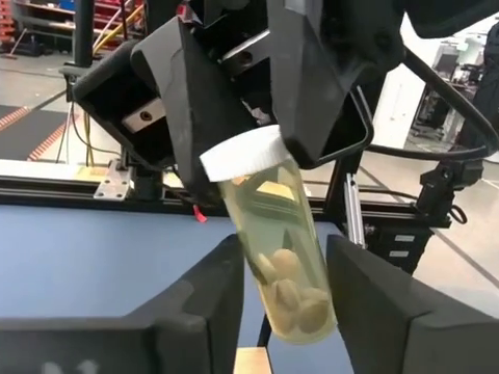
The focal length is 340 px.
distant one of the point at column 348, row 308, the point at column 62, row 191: the point at column 62, row 191
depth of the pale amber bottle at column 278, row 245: 87 mm
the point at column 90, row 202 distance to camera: 570 mm
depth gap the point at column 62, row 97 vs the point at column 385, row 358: 3751 mm
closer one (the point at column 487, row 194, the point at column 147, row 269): the point at column 147, row 269
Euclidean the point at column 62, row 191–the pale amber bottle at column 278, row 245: 594 mm
